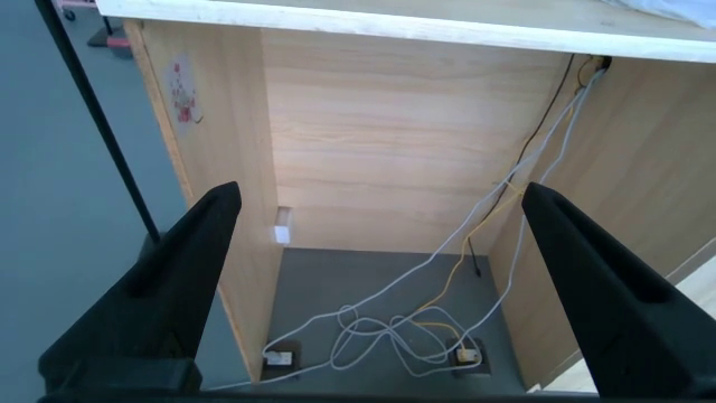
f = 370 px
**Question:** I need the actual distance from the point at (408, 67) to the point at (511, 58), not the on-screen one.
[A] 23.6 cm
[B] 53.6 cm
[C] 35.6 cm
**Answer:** A

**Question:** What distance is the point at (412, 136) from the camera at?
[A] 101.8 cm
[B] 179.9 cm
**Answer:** A

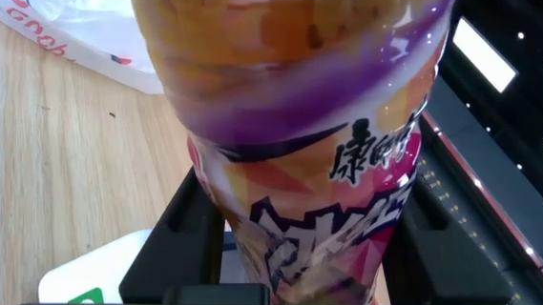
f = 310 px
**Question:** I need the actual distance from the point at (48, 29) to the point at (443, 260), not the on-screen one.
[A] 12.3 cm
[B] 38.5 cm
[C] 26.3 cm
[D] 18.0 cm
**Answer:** C

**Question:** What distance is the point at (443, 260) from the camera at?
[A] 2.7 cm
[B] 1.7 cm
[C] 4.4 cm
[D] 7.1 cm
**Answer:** D

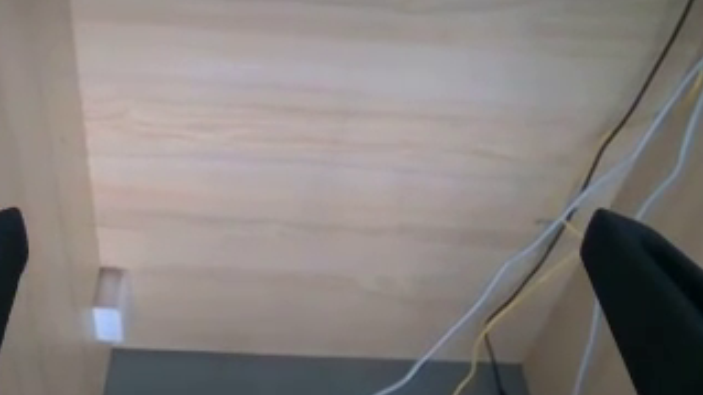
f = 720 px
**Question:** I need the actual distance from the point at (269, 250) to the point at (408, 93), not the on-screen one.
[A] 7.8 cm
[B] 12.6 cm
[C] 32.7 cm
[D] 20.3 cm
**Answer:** C

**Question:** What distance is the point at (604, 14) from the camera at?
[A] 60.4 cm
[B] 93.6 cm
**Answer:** B

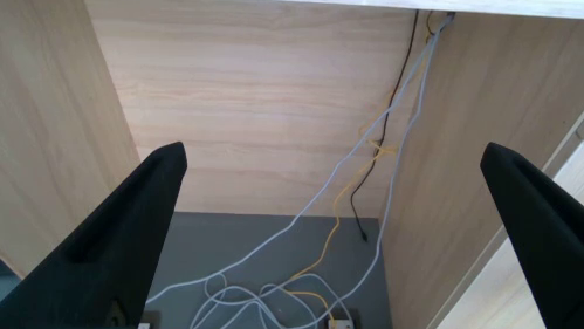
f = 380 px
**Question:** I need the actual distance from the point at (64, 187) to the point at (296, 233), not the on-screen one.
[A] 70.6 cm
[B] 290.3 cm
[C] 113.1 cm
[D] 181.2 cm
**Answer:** A

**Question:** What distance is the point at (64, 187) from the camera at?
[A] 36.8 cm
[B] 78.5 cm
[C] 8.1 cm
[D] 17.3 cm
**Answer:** B

